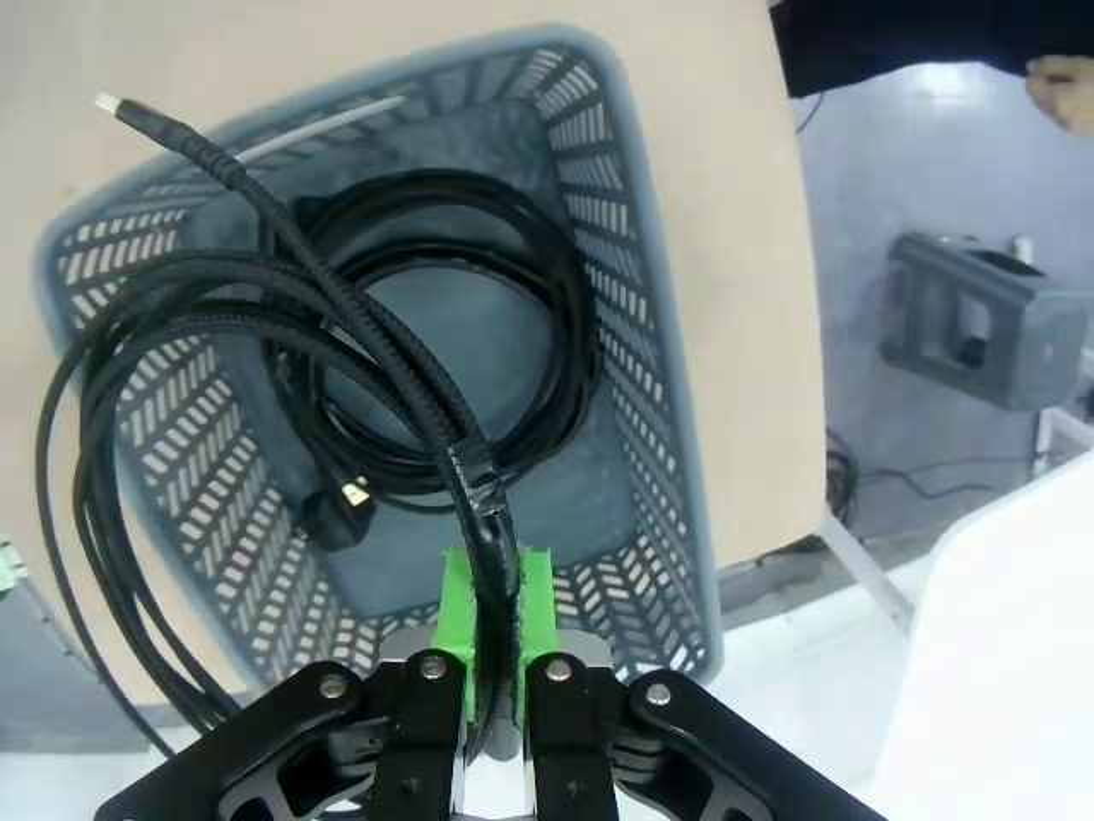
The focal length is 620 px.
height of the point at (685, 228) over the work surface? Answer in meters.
0.000 meters
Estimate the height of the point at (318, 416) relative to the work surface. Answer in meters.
0.024 meters
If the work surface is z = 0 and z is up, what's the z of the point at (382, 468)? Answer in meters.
0.029 meters
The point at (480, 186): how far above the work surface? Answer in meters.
0.025 meters
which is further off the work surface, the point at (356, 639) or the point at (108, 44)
The point at (356, 639)
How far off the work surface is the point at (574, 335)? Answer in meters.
0.020 meters
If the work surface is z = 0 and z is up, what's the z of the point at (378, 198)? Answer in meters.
0.028 meters
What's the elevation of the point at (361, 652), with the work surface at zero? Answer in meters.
0.034 meters
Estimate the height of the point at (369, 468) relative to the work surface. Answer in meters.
0.031 meters
